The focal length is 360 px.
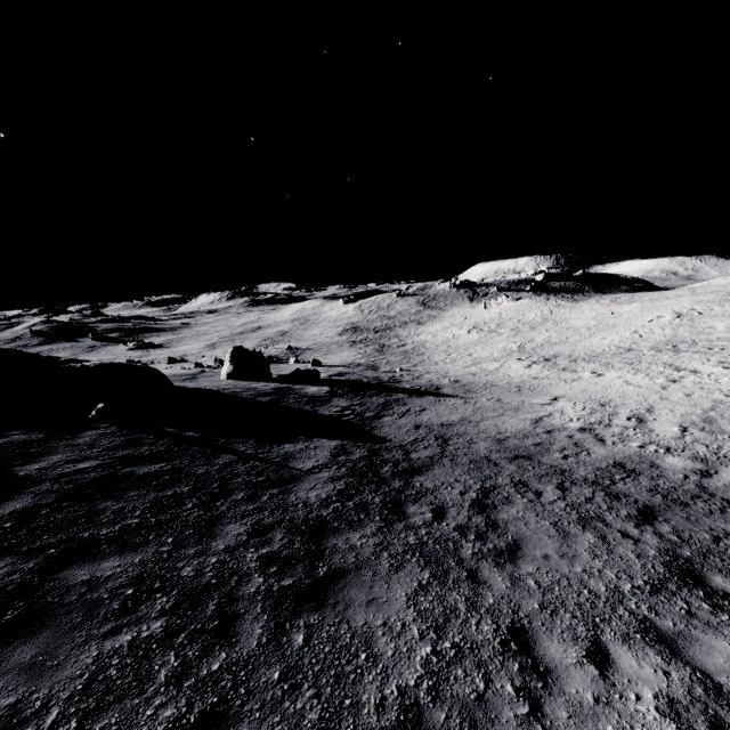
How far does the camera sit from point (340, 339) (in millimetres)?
79562

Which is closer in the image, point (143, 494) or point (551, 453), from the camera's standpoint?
point (143, 494)

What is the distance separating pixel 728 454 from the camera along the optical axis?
12375mm

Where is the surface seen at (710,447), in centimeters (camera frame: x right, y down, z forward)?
(1227, 294, 1298)

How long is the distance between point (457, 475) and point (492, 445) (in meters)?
3.47

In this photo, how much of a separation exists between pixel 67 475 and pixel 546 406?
2039 cm

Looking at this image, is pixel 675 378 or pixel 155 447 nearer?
pixel 155 447

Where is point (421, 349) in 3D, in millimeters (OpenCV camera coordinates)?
(9059, -2471, 58562)

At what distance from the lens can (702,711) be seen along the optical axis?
4.30m

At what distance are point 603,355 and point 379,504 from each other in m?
33.6

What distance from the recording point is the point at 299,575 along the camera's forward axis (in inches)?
245

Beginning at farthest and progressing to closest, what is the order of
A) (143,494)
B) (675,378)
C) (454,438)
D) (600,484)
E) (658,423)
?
(675,378)
(658,423)
(454,438)
(600,484)
(143,494)

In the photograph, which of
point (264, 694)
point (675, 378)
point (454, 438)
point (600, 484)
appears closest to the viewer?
point (264, 694)

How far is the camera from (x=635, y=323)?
143 ft

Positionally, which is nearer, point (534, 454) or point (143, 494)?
point (143, 494)

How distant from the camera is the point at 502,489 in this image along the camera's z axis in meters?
10.2

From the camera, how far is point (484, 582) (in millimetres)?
6457

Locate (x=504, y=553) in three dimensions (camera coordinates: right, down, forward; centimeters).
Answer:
(282, 381, 736)

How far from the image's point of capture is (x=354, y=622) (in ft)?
17.6

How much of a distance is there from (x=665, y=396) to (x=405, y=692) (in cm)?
2155

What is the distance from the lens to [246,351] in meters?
27.5

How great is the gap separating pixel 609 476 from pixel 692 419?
780cm

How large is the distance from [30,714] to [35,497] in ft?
17.3
